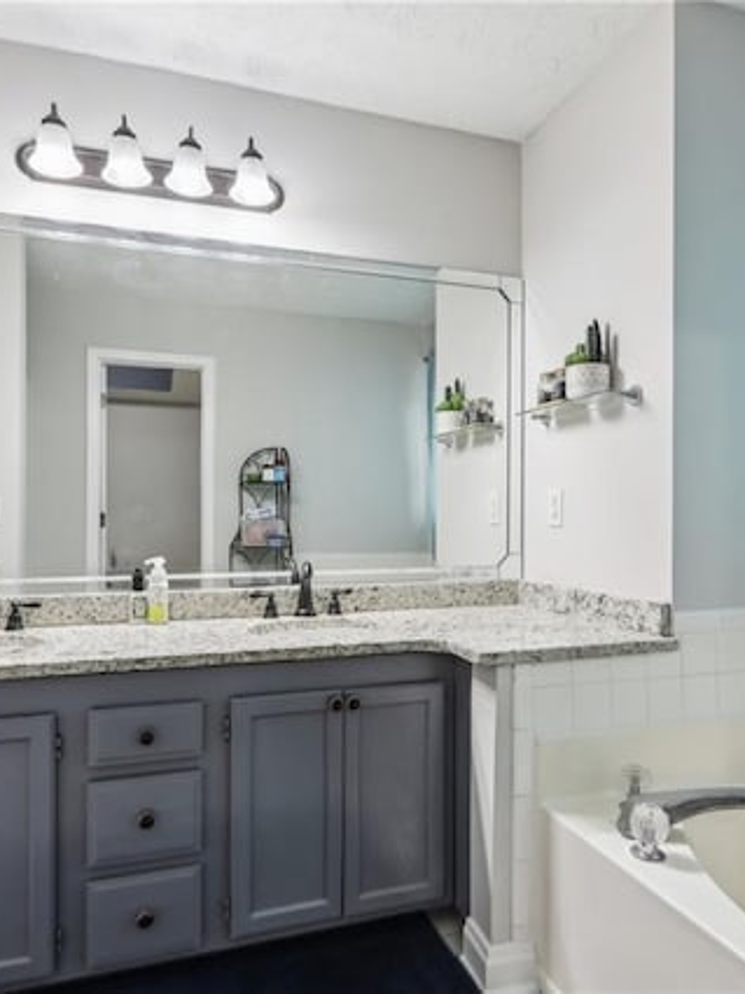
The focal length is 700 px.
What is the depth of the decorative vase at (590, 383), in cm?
203.5
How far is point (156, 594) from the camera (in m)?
2.12
